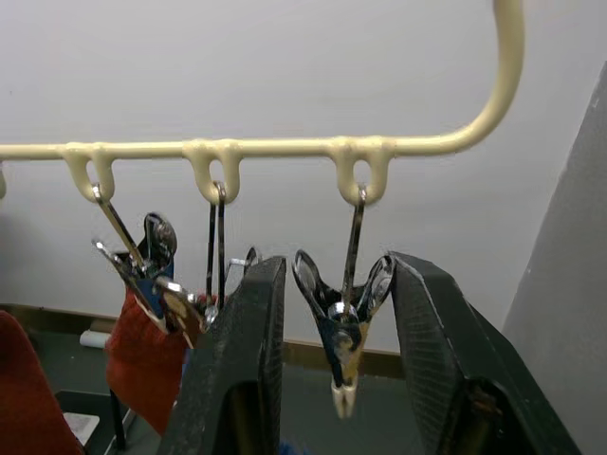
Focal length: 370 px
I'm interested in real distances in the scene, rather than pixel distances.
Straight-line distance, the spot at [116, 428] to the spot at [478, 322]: 39.5 inches.
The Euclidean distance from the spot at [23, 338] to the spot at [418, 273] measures 9.8 inches.
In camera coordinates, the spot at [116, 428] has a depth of 33.0 inches.
